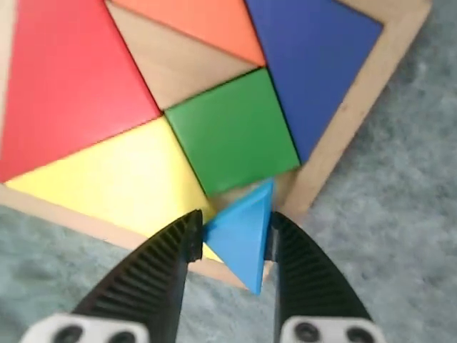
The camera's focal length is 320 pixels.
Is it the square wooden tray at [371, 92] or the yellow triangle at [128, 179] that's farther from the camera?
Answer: The farther one is the yellow triangle.
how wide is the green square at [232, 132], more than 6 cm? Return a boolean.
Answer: False
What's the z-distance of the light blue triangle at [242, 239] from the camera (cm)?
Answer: 11.6 cm or so.
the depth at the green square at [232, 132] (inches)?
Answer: About 4.5 in.
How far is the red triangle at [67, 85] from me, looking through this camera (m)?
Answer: It's about 0.113 m away.
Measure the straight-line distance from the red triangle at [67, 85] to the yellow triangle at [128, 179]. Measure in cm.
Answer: ~4.0 cm
